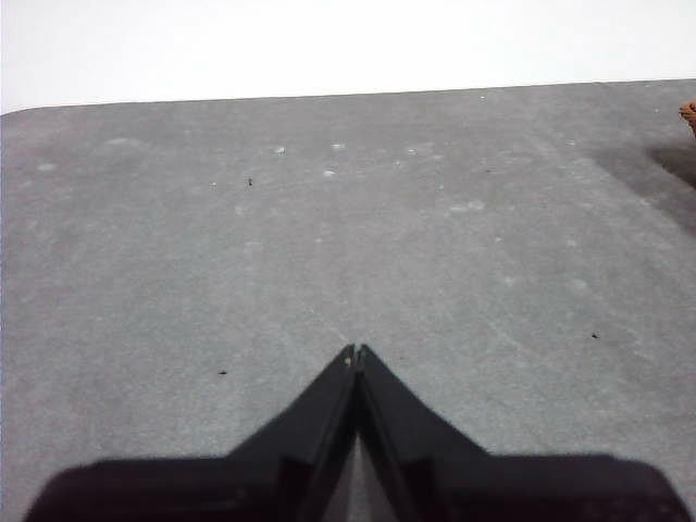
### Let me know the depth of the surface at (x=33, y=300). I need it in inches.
~12.8in.

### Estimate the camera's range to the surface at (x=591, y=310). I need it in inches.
~12.4in.

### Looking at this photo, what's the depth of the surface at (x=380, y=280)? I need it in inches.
~13.4in.

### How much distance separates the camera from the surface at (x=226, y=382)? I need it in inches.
~10.5in.

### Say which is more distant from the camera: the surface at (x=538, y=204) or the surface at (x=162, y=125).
The surface at (x=162, y=125).

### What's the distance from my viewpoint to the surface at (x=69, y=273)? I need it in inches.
~13.7in.

